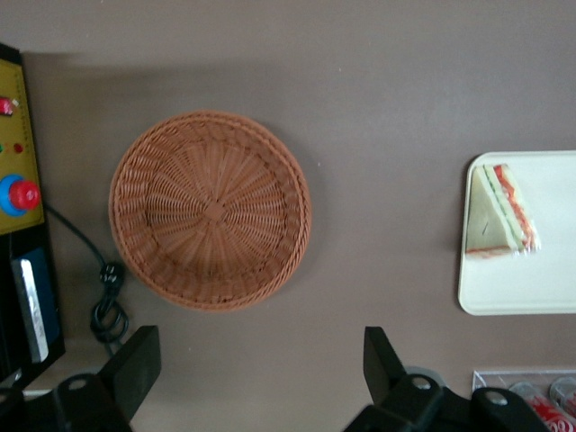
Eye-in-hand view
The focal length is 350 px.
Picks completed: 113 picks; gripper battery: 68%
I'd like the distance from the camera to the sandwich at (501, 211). 482 millimetres
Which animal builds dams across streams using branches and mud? The beaver
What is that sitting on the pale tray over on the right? A sandwich wedge
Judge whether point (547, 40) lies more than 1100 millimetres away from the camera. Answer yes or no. no
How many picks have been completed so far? 113 picks have been completed.
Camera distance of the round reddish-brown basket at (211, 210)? 542 millimetres
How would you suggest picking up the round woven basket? Gently, by its rim
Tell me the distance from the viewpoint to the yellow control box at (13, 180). 476 millimetres
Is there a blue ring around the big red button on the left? Yes, the big red button has a blue ring around it.
